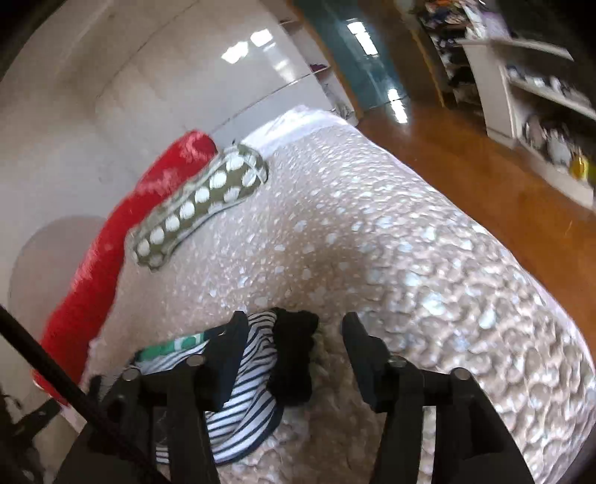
How far is the wooden floor at (466,168) beyond the long red cushion at (112,242) as seen from the camera? Say it as you would aloud. -> Twenty-nine centimetres.
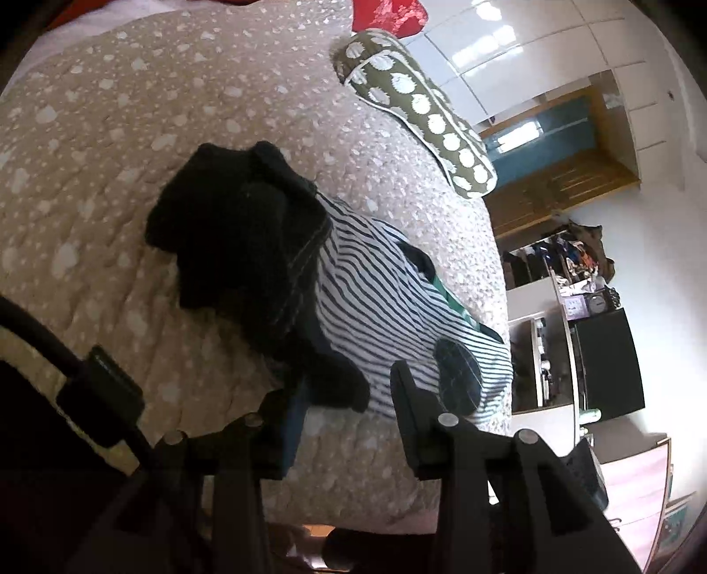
How far is pixel (537,270) beyond pixel (360,219) as seen from the camera? Say it as you would aloud. -> One hundred sixty-two centimetres.
